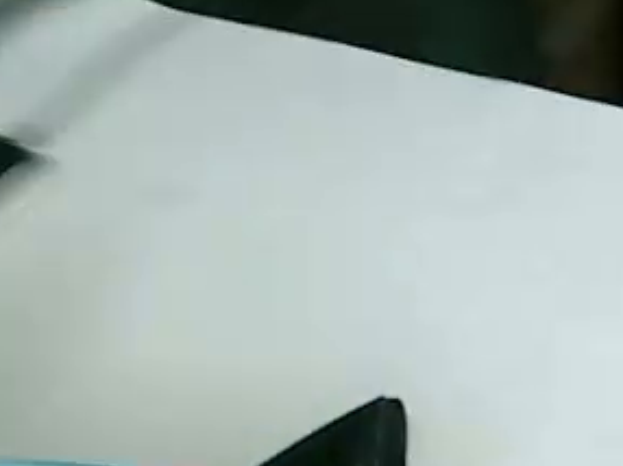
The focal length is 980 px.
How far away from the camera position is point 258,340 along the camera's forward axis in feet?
1.55

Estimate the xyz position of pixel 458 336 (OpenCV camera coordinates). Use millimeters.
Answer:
(66, 47, 441)

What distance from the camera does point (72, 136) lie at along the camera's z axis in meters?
0.63

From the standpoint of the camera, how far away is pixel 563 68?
1.23m

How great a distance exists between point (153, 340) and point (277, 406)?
81mm

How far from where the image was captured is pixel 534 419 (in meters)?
0.40

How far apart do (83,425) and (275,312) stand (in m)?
0.10

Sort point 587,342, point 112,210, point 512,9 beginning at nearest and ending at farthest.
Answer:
1. point 587,342
2. point 112,210
3. point 512,9

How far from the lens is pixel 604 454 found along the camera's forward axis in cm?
37.9

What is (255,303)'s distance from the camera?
0.49 metres

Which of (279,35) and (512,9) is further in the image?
(512,9)

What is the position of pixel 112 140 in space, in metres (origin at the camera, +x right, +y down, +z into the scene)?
(-0.115, -0.054, 0.612)

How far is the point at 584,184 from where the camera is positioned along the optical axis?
48.4 cm

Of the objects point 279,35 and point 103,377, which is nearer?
point 103,377

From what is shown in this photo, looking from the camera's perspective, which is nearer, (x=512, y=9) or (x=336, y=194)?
(x=336, y=194)

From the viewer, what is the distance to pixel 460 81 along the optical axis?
0.57 meters

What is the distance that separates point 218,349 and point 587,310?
17.4 centimetres

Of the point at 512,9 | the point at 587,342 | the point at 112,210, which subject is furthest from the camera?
the point at 512,9

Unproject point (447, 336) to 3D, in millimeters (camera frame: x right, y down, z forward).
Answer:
(61, 47, 443)

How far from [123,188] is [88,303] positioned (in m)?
0.08

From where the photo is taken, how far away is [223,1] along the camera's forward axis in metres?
0.90

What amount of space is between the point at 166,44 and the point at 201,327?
0.25m

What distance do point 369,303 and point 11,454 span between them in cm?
17.3
